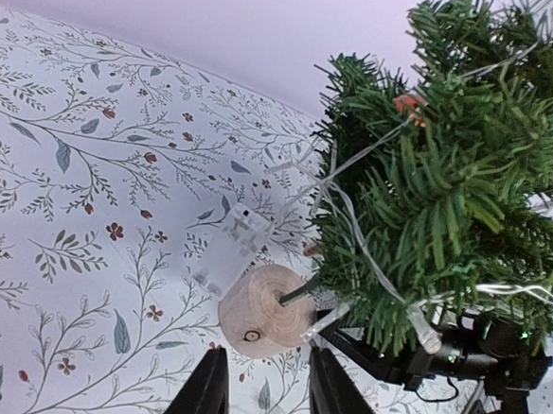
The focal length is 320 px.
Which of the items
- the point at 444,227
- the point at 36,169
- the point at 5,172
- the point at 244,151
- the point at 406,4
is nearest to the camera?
the point at 444,227

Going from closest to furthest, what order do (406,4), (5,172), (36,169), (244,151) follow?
(5,172)
(36,169)
(244,151)
(406,4)

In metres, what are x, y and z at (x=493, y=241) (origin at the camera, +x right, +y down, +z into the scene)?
(0.083, 0.014, 0.104)

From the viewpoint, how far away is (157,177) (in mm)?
325

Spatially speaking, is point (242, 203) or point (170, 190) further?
point (242, 203)

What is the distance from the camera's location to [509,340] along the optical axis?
0.736 feet

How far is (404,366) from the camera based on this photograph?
250mm

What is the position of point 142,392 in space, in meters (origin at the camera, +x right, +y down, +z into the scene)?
(-0.098, 0.139, 0.199)

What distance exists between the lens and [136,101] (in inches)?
14.24

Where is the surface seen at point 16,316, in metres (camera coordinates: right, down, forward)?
(-0.179, 0.078, 0.165)

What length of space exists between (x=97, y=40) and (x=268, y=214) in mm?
350

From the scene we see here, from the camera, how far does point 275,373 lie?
286mm

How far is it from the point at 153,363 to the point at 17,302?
0.371 ft

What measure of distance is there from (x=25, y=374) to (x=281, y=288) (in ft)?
0.73

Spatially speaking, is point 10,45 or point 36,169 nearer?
point 36,169

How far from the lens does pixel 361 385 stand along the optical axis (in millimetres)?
353

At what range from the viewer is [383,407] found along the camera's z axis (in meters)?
0.35

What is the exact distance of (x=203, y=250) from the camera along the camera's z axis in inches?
12.40

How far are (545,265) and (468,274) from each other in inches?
1.63

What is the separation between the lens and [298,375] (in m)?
0.30

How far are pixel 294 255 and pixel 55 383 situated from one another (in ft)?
1.00

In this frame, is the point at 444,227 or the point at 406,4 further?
the point at 406,4

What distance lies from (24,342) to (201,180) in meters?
0.26
